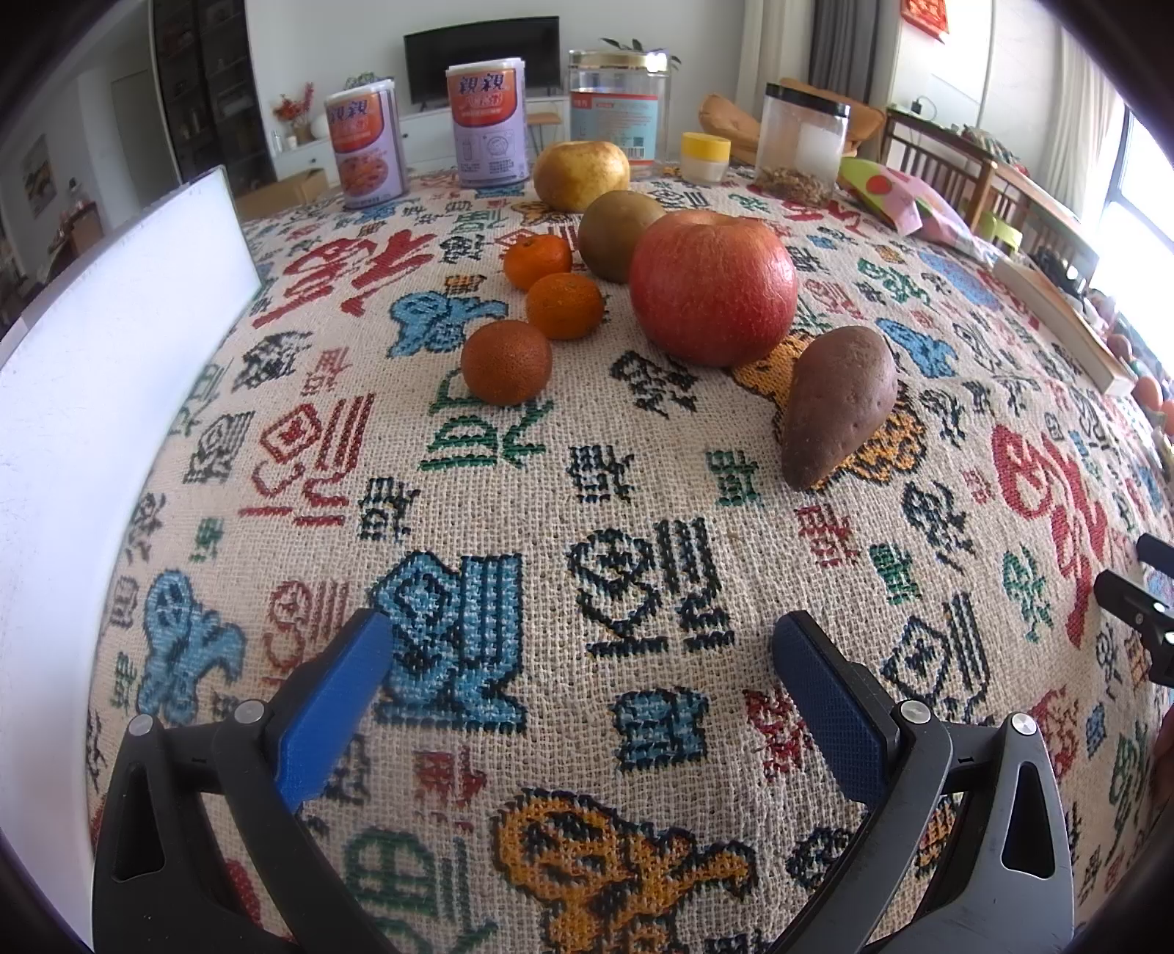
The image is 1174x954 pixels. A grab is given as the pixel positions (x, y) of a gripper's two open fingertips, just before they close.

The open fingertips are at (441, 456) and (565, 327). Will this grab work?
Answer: No

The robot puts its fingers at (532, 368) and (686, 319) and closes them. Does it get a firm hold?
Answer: No

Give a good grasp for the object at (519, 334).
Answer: [[448, 396], [569, 364]]

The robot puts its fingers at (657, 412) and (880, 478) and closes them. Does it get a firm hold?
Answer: No

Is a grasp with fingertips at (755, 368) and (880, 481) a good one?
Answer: No

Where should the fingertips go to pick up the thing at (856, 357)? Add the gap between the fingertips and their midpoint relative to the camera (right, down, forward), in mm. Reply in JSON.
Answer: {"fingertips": [[742, 396], [908, 430]], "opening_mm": 72, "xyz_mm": [92, -26, 146]}

